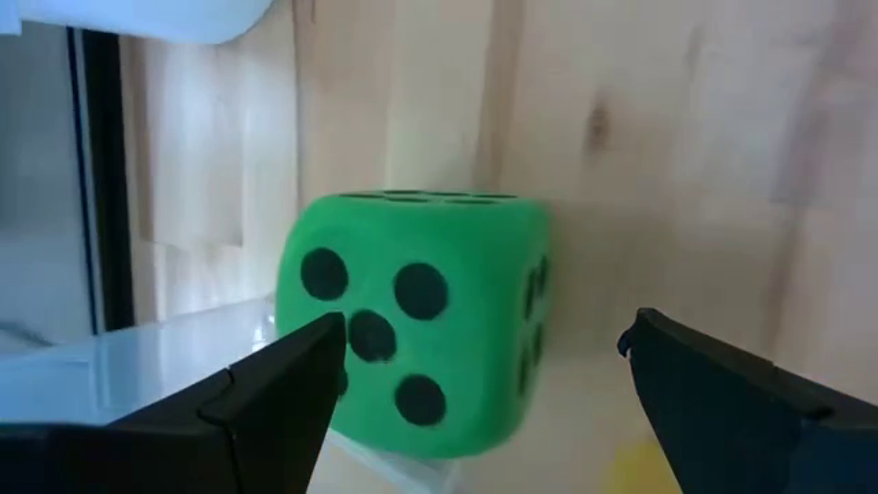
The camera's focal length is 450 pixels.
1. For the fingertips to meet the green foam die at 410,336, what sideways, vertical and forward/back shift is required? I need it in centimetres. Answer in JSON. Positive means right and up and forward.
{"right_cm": -1.9, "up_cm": -1.0, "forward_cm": 1.2}
